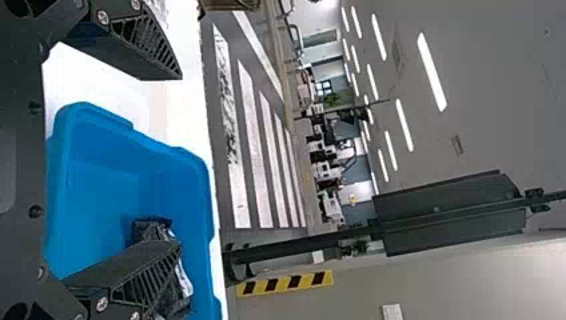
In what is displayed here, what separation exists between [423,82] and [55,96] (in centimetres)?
542.3

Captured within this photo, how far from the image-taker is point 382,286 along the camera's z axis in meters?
2.120

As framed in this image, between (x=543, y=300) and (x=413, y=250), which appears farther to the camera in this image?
(x=543, y=300)

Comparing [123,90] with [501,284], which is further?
[501,284]

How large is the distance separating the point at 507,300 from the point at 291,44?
22.701 ft

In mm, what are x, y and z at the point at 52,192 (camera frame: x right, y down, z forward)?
(-172, 25, 211)

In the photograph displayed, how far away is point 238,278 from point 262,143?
2.141 metres

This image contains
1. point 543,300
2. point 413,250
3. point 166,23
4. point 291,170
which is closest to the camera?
point 166,23

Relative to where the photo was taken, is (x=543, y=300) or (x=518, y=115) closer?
(x=543, y=300)

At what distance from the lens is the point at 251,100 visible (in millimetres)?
4118

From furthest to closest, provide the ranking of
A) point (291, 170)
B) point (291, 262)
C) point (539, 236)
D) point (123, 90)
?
point (291, 170), point (291, 262), point (539, 236), point (123, 90)

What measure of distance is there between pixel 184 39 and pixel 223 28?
130.54 inches

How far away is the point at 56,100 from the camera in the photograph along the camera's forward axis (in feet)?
1.007

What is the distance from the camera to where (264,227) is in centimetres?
350.9

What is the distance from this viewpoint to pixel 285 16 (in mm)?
7287

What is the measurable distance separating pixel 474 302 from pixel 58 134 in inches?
97.99

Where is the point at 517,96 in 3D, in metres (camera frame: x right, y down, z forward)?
(2.123, -0.575, 2.655)

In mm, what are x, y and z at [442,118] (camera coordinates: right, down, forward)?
(2388, -629, 4445)

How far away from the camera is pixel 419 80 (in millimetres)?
5045

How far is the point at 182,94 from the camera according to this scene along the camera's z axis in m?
0.583

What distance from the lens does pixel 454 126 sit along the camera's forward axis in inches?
160.67

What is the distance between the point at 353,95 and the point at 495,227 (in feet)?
20.797

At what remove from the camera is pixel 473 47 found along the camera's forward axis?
3209 millimetres
